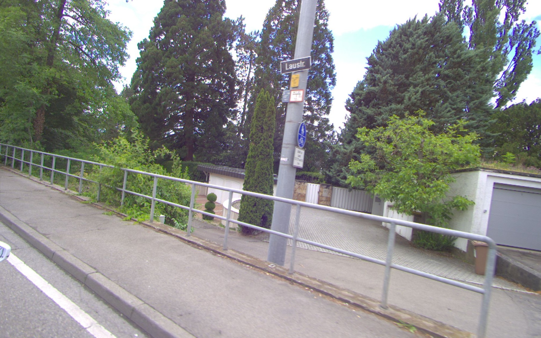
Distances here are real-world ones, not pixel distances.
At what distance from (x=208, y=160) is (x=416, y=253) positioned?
76.5ft

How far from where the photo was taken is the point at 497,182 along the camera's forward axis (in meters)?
9.65

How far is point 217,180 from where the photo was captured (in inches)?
970

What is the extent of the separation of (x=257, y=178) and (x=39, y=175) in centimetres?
988

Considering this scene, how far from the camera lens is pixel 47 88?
13020 millimetres

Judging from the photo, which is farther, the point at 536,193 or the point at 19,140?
the point at 19,140

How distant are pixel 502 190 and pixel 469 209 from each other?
1.34 meters

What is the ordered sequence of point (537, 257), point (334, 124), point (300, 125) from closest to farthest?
point (300, 125)
point (537, 257)
point (334, 124)

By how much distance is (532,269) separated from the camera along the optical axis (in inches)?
289

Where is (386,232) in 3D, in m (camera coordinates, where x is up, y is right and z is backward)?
(-2.73, 5.87, -14.18)

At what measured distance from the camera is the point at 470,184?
10057 millimetres

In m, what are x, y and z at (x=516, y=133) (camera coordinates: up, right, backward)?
(2.87, 16.92, -19.23)

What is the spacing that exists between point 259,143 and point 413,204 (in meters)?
6.29

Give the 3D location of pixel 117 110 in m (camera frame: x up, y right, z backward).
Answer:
(3.55, -8.62, -15.53)

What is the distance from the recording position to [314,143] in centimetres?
2630

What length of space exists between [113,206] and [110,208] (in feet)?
0.62

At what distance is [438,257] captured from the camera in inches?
396

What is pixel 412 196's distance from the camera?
32.9 ft

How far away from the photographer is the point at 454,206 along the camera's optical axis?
34.4 ft

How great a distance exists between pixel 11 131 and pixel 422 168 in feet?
59.5

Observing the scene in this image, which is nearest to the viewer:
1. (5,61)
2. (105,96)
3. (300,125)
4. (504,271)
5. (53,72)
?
(300,125)

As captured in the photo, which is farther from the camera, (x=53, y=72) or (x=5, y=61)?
(x=53, y=72)

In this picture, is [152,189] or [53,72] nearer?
[152,189]
